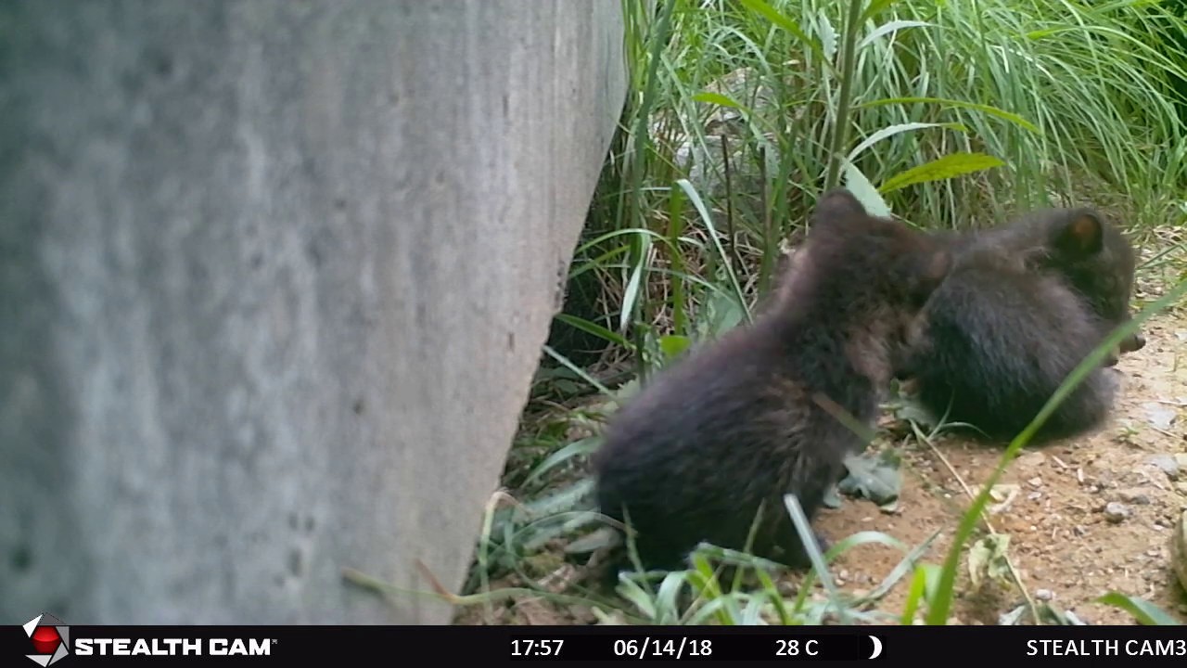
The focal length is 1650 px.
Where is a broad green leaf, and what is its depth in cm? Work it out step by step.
Pixel: (957, 102)
Edge pixels: (857, 105), (1038, 126)
Size in the image = √((1038 − 857)² + (126 − 105)²) = 182 px
Actual size ≈ 19.5 cm
Depth = focal length × actual size / size in the image = 1650 × 19.5 / 182 = 176.8 cm
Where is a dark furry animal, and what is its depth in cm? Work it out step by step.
Pixel: (771, 397)
Edge pixels: (639, 554), (916, 233)
Size in the image = √((916 − 639)² + (554 − 233)²) = 424 px
Actual size ≈ 38.9 cm
Depth = focal length × actual size / size in the image = 1650 × 38.9 / 424 = 151.4 cm
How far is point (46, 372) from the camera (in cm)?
87.9
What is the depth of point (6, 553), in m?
0.878
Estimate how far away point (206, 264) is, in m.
0.927
